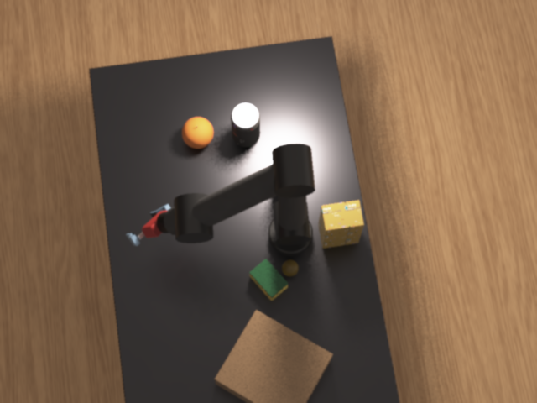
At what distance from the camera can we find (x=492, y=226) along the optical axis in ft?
11.534

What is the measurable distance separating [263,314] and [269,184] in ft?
1.534

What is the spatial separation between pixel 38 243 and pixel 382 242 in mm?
1115

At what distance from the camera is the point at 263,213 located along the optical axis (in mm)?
2854

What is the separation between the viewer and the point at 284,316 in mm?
2769

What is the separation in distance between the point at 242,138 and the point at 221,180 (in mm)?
131

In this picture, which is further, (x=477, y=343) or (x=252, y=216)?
(x=477, y=343)

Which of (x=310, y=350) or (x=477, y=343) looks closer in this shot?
(x=310, y=350)

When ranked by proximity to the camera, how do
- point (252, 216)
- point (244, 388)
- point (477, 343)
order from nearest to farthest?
1. point (244, 388)
2. point (252, 216)
3. point (477, 343)

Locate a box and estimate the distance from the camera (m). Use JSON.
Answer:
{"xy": [272, 364], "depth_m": 2.652}

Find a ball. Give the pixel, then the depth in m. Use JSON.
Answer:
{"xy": [289, 268], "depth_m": 2.765}

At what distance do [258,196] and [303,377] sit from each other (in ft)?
1.732

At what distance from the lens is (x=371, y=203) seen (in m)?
3.537

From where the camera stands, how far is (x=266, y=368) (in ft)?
8.689

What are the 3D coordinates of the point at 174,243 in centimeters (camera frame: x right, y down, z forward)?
(-24.6, 10.9, 282.8)

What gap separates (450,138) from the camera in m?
3.608

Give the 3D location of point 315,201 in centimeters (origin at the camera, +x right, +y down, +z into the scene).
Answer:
(12.6, -0.1, 286.6)

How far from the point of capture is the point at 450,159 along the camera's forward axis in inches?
141.15

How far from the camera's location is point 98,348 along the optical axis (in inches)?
133.28
